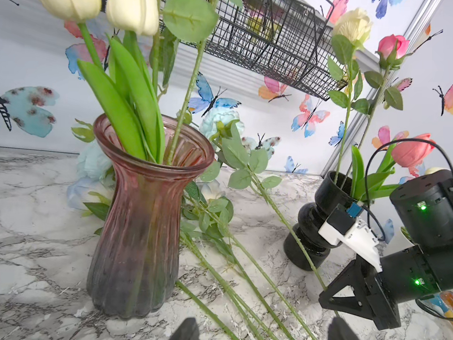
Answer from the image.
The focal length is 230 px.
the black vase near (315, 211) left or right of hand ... right
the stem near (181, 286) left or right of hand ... left
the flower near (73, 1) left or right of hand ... left
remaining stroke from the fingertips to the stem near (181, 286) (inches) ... 7
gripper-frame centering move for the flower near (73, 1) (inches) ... 5 left, 5 up
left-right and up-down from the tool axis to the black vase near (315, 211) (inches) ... 4 right, 6 down
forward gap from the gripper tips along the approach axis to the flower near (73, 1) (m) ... 0.12
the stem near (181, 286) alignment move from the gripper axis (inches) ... 4 left, 7 down
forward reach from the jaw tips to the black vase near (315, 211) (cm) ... 32
